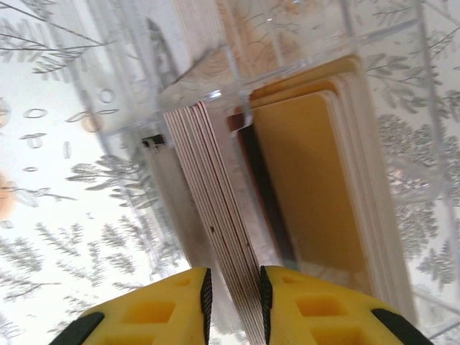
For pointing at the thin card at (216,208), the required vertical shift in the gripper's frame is up.
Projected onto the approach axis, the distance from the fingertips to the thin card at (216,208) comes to 0.006 metres.
